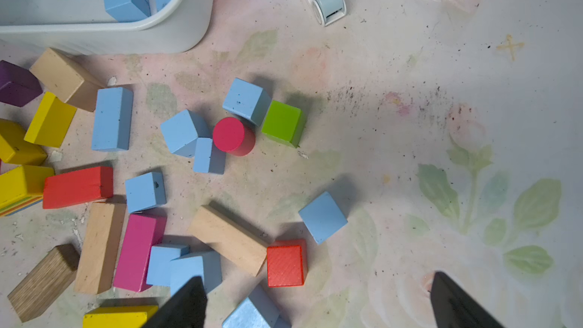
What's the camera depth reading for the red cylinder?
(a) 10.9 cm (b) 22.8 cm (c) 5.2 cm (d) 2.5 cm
(b)
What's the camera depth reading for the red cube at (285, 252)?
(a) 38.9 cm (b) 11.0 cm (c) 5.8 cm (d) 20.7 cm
(d)
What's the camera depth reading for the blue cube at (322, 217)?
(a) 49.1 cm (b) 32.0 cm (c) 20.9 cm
(c)
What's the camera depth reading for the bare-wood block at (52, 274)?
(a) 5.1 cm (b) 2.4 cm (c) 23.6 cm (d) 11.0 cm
(c)
